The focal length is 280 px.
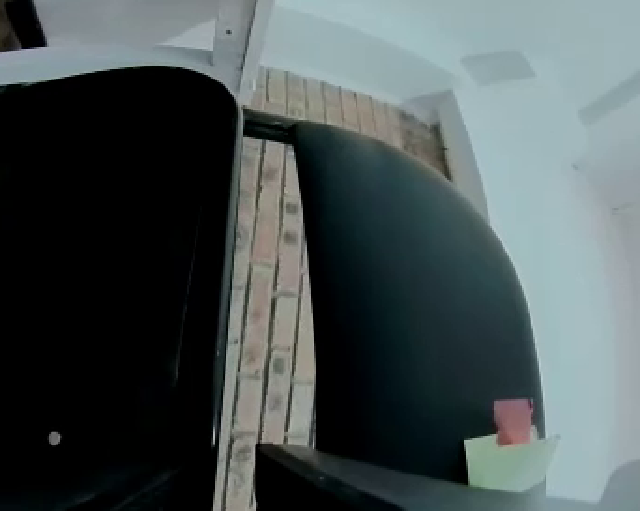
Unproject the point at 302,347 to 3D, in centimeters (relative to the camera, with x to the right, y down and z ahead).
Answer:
(-3.1, 18.8, 57.2)

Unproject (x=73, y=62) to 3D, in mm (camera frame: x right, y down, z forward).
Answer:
(-386, -369, 339)

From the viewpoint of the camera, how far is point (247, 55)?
1.294 feet

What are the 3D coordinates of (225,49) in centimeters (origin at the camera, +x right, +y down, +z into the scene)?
(-12.2, -32.5, 38.8)

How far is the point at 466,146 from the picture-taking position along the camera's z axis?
86.4 centimetres

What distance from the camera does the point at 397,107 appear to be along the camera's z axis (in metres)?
1.00

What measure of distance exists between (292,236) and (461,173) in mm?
582

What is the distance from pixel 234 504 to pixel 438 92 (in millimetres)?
1299

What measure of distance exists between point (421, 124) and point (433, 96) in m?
0.10

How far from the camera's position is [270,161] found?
0.69m

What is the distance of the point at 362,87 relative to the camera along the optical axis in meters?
0.93

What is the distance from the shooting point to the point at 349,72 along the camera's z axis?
34.62 inches

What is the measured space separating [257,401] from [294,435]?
4.32 inches

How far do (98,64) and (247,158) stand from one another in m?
0.38

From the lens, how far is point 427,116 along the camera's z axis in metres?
1.02

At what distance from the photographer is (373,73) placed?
0.89m

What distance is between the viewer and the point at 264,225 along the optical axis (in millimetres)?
623
